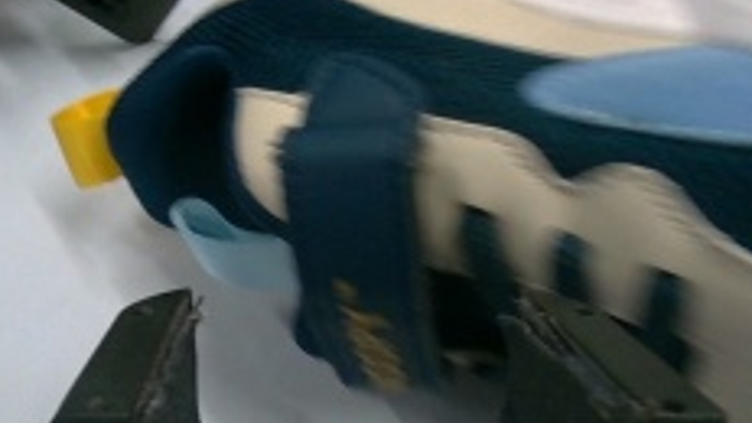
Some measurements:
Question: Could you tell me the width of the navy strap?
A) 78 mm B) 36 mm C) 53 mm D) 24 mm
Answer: D) 24 mm

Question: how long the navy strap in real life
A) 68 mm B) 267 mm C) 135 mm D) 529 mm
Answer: A) 68 mm

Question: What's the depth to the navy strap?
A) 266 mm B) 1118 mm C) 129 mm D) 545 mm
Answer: C) 129 mm

